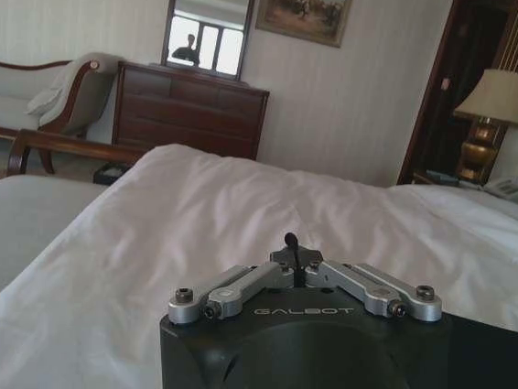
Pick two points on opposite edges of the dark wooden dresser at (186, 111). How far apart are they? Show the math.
Physical span ≈ 113.1 cm
Endpoints: (116, 102), (262, 121)
Span in the image = √((262 − 116)² + (121 − 102)²) = 147 px
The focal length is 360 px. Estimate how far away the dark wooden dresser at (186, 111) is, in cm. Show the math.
Depth = focal length × physical span / span in the image = 360 × 113.1 / 147 = 277.0 cm
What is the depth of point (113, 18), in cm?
300.2
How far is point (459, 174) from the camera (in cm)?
243.5
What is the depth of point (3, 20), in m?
2.893
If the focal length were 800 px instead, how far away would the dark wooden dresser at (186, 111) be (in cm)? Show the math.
Depth = focal length × physical span / span in the image = 800 × 113.1 / 147 = 615.5 cm
